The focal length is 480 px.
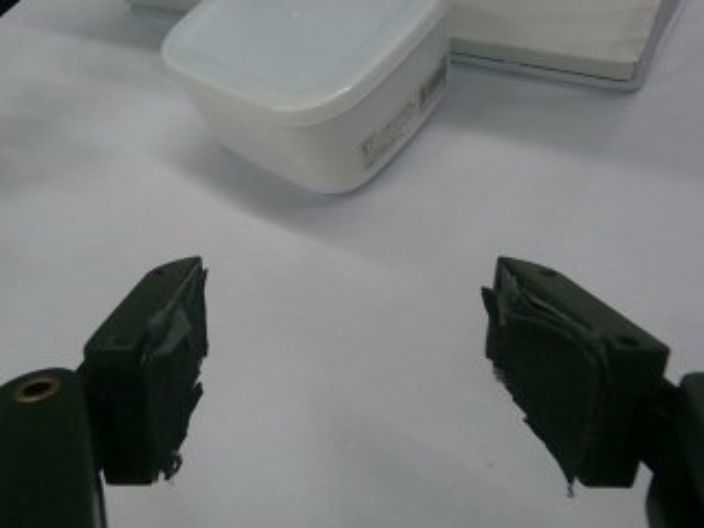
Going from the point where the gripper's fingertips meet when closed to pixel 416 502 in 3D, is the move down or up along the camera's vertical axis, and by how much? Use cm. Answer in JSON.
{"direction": "down", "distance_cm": 7.4}

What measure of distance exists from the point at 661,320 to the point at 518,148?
9.7 centimetres

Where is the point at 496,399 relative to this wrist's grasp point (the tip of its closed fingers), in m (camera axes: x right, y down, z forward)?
(0.054, 0.041, 0.067)

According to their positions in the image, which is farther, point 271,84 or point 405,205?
point 405,205

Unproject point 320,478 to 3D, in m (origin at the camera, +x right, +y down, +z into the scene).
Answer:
(-0.012, 0.079, 0.176)

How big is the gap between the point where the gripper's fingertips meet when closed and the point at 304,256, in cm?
11.8

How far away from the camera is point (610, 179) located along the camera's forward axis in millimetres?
218

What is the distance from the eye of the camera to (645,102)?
235 millimetres

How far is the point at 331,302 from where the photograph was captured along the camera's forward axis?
213 millimetres

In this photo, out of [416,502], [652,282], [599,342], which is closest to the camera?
[599,342]

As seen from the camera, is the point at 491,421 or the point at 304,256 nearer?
the point at 491,421

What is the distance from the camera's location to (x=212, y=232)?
248 millimetres

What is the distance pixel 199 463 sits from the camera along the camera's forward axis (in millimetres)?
187

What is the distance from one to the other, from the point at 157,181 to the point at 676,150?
0.26m

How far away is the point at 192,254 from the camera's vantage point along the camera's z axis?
0.24m

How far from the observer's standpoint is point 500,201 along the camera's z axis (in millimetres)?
223

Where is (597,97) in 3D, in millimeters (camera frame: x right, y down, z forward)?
(118, -80, 242)

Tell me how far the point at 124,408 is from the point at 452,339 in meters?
0.15

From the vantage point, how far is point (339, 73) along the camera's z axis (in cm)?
19.3

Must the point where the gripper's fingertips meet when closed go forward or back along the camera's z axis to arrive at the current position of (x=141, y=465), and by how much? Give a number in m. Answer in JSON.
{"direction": "back", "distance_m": 0.042}

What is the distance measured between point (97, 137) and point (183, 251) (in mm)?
138

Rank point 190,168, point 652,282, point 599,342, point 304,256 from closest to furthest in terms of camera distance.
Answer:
1. point 599,342
2. point 652,282
3. point 304,256
4. point 190,168

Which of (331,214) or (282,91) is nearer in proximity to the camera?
(282,91)

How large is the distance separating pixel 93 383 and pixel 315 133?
15.1cm

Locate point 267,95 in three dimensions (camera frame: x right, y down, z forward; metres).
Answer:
(-0.036, -0.070, 0.197)

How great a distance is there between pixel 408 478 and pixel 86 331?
17.1 centimetres

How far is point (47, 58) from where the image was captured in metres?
0.39
